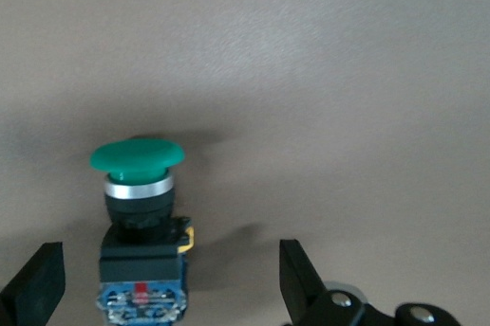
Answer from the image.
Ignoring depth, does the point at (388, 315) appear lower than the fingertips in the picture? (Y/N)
Y.

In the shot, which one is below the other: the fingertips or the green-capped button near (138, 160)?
The fingertips.

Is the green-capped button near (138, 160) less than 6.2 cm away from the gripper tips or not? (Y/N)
Y.

